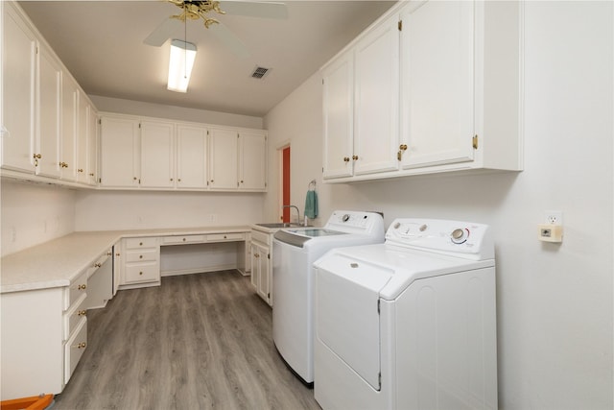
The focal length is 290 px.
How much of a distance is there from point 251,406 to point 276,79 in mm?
3234

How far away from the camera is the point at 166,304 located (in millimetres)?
3318

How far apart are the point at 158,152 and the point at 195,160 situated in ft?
1.62

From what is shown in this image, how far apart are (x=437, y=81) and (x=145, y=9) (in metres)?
2.21

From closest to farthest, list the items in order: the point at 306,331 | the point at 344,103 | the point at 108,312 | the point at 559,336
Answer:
the point at 559,336 → the point at 306,331 → the point at 344,103 → the point at 108,312

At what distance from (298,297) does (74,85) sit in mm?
2849

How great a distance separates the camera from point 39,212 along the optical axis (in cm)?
279

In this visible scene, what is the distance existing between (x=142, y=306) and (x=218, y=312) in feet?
2.97

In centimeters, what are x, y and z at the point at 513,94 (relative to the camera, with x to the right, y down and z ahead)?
(100, -53, 140)

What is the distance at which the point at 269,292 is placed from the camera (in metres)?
3.12

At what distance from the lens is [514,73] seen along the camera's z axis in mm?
1404

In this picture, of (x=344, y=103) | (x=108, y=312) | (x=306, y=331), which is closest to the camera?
(x=306, y=331)

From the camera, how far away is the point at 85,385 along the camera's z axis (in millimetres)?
1882

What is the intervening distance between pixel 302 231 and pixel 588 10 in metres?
1.96

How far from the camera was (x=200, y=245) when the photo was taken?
187 inches

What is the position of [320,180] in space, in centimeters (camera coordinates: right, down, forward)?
(16, -28, 324)

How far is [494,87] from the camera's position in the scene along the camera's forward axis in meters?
1.32

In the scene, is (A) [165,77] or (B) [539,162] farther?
(A) [165,77]

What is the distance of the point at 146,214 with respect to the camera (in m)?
4.39

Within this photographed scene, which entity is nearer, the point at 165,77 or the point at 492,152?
the point at 492,152

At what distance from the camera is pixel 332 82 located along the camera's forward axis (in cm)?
238

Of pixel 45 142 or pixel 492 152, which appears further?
pixel 45 142

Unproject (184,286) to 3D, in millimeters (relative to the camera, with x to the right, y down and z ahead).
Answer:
(-1703, 1135, 4023)
